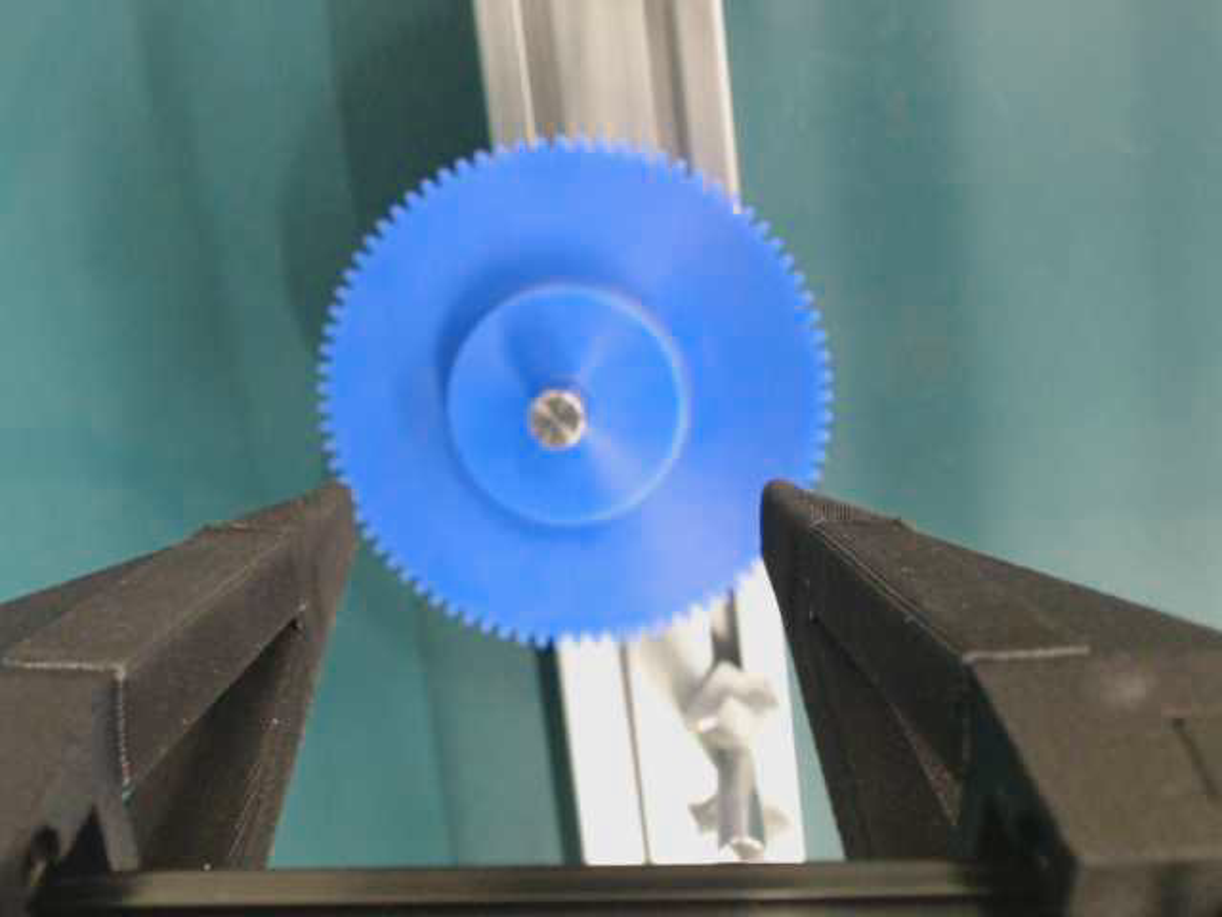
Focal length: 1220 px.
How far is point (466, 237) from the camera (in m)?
0.29
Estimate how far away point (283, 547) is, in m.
0.14
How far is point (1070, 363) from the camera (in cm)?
32.5
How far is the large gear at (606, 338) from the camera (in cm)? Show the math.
Actual size ≈ 12.0 cm
Endpoints: (420, 587), (718, 190)
Apparent size = √((718 − 420)² + (587 − 190)²) = 496 px
Depth = focal length × actual size ÷ apparent size = 1220 × 12.0 ÷ 496 = 29.5 cm
